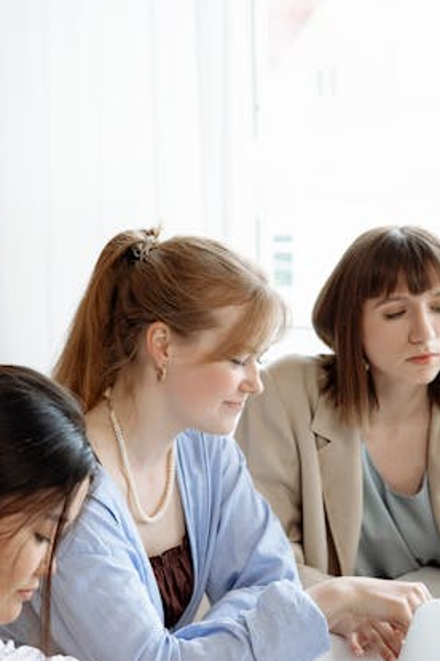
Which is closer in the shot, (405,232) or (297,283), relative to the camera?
(405,232)

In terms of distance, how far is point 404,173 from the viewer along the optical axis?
128 inches

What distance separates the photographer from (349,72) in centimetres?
327

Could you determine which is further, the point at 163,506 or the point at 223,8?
the point at 223,8

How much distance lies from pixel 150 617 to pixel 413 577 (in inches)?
28.6

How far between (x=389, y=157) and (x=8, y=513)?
6.92 feet

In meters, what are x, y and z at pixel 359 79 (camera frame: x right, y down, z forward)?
(0.31, -0.55, 3.25)

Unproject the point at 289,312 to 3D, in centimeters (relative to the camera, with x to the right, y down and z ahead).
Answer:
(10, -3, 209)

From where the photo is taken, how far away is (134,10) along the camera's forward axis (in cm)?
304

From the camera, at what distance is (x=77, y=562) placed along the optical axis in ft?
5.58

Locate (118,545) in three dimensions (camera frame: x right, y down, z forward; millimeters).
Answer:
(-123, 261, 1755)

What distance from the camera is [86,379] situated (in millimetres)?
2017

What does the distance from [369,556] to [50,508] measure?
1.14 meters

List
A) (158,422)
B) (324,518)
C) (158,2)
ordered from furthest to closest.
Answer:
(158,2), (324,518), (158,422)

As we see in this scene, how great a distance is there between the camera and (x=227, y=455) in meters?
2.11

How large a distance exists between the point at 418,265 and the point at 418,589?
24.5 inches

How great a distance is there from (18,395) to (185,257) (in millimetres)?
681

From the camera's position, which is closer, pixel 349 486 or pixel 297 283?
pixel 349 486

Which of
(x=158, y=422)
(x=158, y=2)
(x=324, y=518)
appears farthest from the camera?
(x=158, y=2)

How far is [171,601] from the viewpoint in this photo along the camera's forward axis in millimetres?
1985

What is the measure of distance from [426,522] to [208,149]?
42.9 inches

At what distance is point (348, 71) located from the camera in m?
3.27

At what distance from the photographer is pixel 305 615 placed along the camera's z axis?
1.66m
